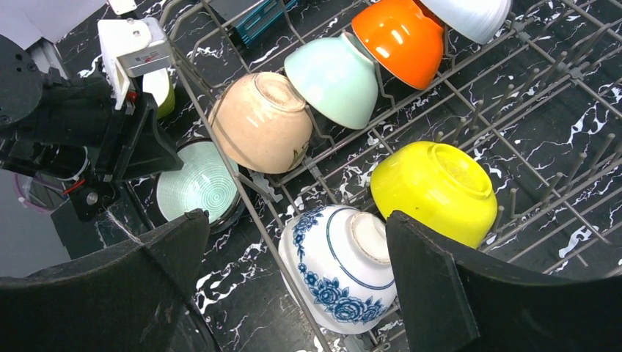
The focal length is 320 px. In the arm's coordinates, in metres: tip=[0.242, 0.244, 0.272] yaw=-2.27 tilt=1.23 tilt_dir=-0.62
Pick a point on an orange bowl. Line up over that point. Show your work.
Orange bowl: at (398, 28)
Spot straight below the gripper: (329, 246)
Gap right in the image ≈ 0.075 m
Gap up in the image ≈ 0.219 m
Image right, in the arm's axes = (cos(yaw), sin(yaw)) = (cos(-2.27), sin(-2.27)) = (-0.644, -0.765)
Image up, in the arm's axes = (-sin(yaw), cos(yaw)) = (0.765, -0.644)
Move = gap right * image right + gap up * image up = 0.075 * (-0.644, -0.765) + 0.219 * (0.765, -0.644) = (0.119, -0.198) m
New position = tip + move = (0.242, 0.244) + (0.119, -0.198) = (0.361, 0.046) m
Distance to move = sqrt(0.119^2 + (-0.198)^2) = 0.231 m
Lined up already (within 0.02 m)? 0.231 >= 0.02, so no
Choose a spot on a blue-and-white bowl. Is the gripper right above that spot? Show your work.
Blue-and-white bowl: at (333, 251)
Spot straight below the gripper: (329, 246)
Gap right in the image ≈ 0.003 m
Gap up in the image ≈ -0.003 m
Image right, in the arm's axes = (cos(yaw), sin(yaw)) = (cos(-2.27), sin(-2.27)) = (-0.644, -0.765)
Image up, in the arm's axes = (-sin(yaw), cos(yaw)) = (0.765, -0.644)
Move = gap right * image right + gap up * image up = 0.003 * (-0.644, -0.765) + (-0.003) * (0.765, -0.644) = (-0.004, 0.000) m
New position = tip + move = (0.242, 0.244) + (-0.004, 0.000) = (0.238, 0.244) m
Distance to move = sqrt((-0.004)^2 + 0.000^2) = 0.004 m
Lined up (within 0.02 m)? 0.004 < 0.02, so yes
